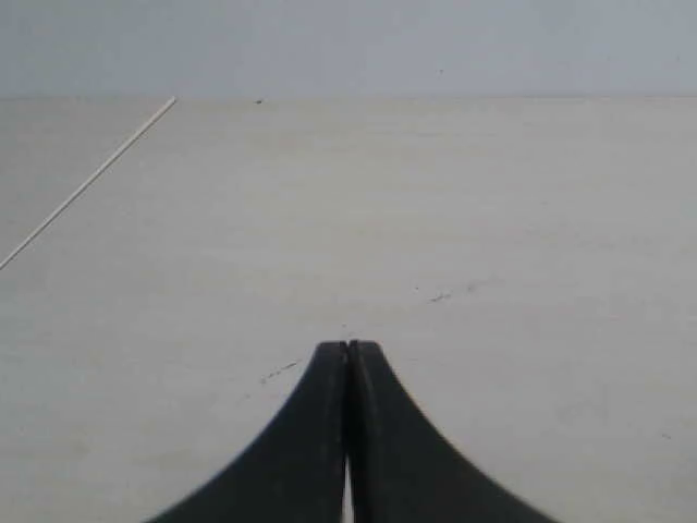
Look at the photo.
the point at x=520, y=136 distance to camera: 21.7 in
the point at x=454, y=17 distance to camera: 22.6 in
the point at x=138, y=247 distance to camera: 17.5 in
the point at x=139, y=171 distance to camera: 21.6 in
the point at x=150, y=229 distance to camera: 18.3 in
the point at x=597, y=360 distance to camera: 12.6 in
